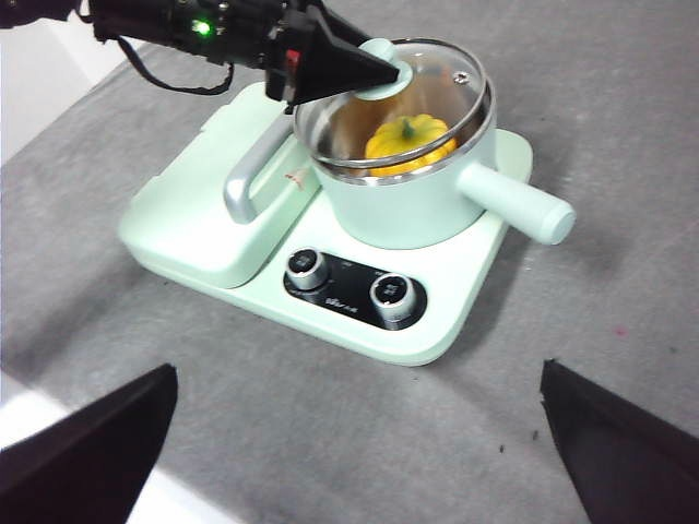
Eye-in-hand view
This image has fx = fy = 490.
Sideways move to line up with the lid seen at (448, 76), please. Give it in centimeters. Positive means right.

+7.3

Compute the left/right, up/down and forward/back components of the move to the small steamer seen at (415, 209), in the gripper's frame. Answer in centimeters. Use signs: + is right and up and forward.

(+4.4, -2.8, +26.5)

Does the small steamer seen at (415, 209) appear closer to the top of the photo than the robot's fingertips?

yes

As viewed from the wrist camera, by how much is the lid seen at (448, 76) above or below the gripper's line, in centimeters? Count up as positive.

+6.6

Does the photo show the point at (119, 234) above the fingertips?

yes

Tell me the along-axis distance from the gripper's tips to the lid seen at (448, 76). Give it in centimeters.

32.2

